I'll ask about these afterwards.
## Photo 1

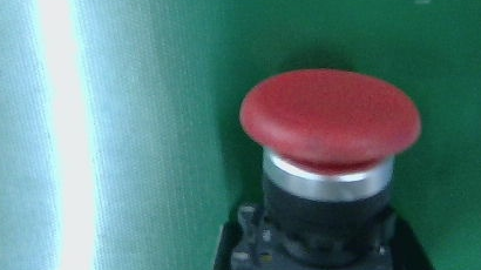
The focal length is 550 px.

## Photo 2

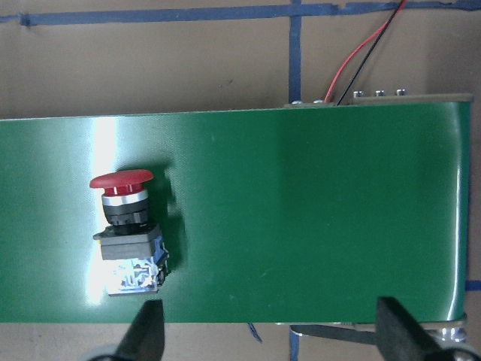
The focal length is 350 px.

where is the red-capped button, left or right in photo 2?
left
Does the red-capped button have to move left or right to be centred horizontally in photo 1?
left
